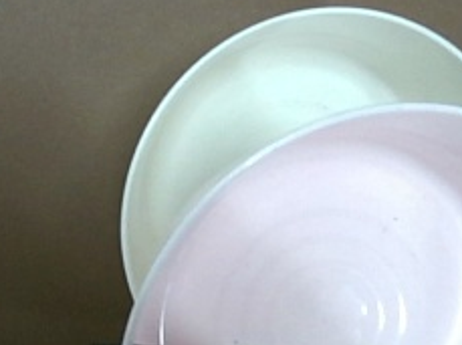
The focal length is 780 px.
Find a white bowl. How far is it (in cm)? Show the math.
Pixel: (303, 67)
Edge pixels: (123, 194), (444, 39)
Apparent size = √((444 − 123)² + (194 − 39)²) = 356 px
Real size ≈ 11.2 cm
Depth = focal length × real size / apparent size = 780 × 11.2 / 356 = 24.5 cm
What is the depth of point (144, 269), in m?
0.248
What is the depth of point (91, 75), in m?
0.244
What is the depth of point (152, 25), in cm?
24.5
